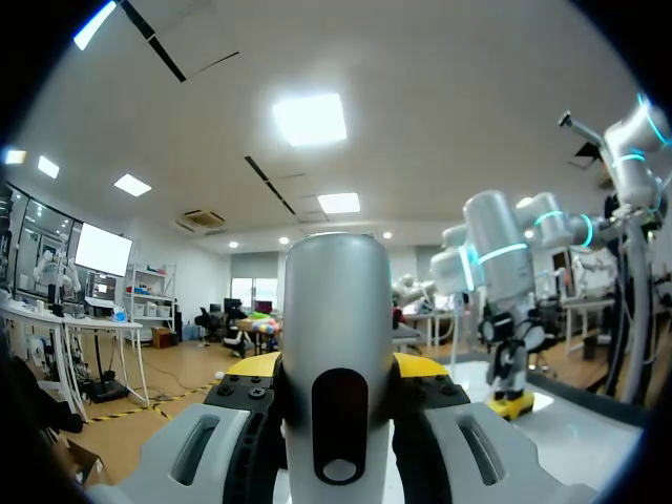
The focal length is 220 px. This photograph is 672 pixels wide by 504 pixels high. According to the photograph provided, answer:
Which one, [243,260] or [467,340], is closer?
[467,340]

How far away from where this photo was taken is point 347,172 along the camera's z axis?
269.6cm

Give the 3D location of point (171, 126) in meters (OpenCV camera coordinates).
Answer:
(-1.721, -1.353, 1.447)

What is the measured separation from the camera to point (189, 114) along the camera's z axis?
140.3 cm

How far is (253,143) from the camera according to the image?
2011mm

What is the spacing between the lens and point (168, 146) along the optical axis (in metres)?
1.69

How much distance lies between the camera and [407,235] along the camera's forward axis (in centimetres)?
475.9

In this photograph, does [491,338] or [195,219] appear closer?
[491,338]

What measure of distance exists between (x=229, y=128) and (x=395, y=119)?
1634 millimetres

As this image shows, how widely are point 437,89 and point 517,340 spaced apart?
6.626 ft

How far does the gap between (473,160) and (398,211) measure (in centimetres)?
173.8

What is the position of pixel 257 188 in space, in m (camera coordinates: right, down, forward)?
(-1.198, -1.023, 2.922)

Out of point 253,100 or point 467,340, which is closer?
point 253,100

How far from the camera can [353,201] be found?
3.42m

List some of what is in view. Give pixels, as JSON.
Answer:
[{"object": "silver probe", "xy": [336, 358]}, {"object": "inspection probe", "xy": [336, 305]}]

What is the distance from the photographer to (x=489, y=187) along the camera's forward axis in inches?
108.31

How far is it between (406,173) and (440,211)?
1.38 meters

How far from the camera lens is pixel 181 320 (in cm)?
385.5
